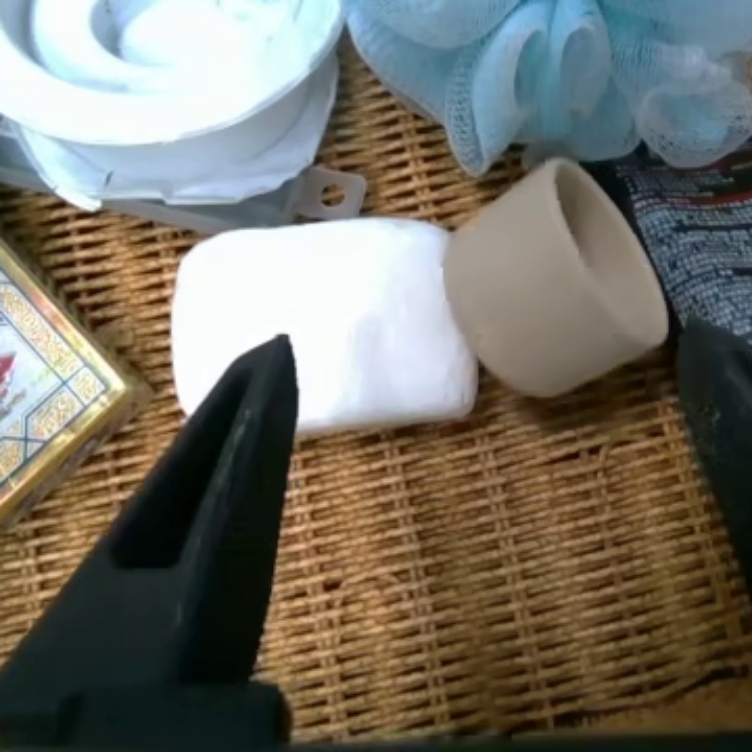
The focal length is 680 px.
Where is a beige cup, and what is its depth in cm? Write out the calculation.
Location: (554, 293)
Opposite edges: (501, 196), (598, 374)
Apparent size = sqrt((598 - 501)^2 + (374 - 196)^2) = 203 px
Actual size: about 5.0 cm
Distance from the camera = focal length * actual size / apparent size = 680 * 5.0 / 203 = 16.7 cm
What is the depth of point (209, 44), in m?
0.184
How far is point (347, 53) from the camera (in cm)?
22.6
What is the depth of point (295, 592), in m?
0.201
